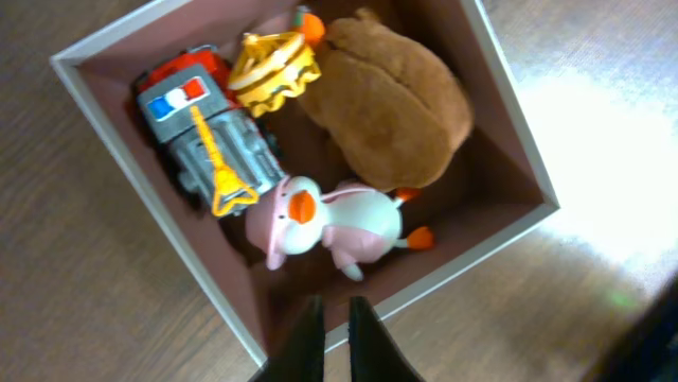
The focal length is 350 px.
In the depth comparison of the spot at pixel column 649, row 51 and the spot at pixel column 413, row 85, the closer one is the spot at pixel column 413, row 85.
From the viewpoint of this photo, the spot at pixel column 574, row 81 is 28cm away.
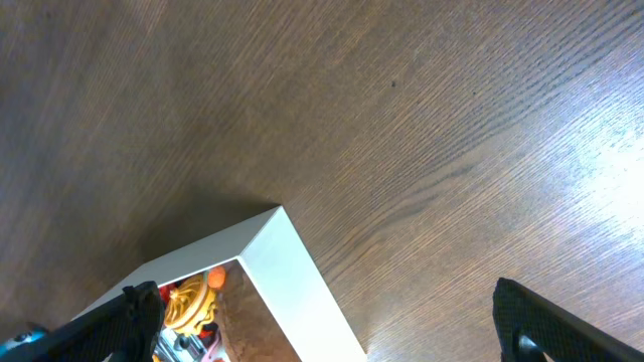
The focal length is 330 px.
In the depth comparison of the spot at pixel column 370, row 128 and the spot at pixel column 45, row 149, the closer one is the spot at pixel column 370, row 128.
From the viewpoint of this photo, the spot at pixel column 66, row 109 is 33cm away.
